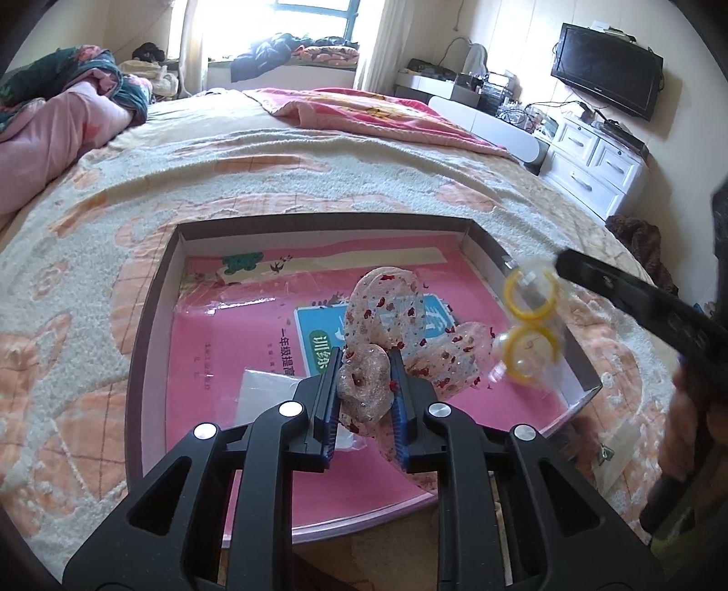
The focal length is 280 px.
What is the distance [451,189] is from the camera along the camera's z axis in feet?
1.417

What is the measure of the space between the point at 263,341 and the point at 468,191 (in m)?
0.401

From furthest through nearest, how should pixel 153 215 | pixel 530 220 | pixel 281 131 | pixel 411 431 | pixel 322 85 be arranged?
pixel 322 85 > pixel 281 131 > pixel 530 220 > pixel 153 215 > pixel 411 431

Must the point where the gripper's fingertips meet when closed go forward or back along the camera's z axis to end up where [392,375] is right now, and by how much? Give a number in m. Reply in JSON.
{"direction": "back", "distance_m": 0.030}

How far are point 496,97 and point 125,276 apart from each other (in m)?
2.413

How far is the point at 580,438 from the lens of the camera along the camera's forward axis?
5.05 inches

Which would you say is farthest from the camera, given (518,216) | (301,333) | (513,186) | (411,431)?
(513,186)

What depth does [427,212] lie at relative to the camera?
1.174 ft

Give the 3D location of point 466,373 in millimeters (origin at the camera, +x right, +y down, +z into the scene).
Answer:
(51, 42, 128)

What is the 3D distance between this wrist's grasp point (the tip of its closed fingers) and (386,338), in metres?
0.017

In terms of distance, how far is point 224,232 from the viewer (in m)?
0.216

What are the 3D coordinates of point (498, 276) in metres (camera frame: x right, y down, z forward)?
(0.137, -0.014, 0.262)

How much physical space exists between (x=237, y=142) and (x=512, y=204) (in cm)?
53.2

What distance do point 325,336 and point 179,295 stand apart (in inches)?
4.77

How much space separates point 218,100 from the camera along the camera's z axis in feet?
2.958

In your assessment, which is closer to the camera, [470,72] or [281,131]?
[281,131]

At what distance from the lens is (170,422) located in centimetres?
12.0

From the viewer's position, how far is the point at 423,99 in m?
2.026

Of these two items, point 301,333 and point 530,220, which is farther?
point 530,220

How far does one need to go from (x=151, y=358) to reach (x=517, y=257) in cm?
38.5

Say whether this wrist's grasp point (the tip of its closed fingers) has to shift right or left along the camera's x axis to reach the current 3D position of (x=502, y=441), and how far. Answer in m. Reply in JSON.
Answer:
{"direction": "right", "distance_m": 0.042}

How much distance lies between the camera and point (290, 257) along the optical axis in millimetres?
240

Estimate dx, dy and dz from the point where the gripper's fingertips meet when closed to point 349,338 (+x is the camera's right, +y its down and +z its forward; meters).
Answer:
(-0.006, -0.014, -0.014)

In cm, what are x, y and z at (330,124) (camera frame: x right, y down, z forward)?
(-7.4, -37.2, 55.2)

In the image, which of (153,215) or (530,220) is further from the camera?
(530,220)

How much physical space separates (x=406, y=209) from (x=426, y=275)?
0.135 metres

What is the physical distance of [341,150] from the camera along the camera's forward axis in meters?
0.469
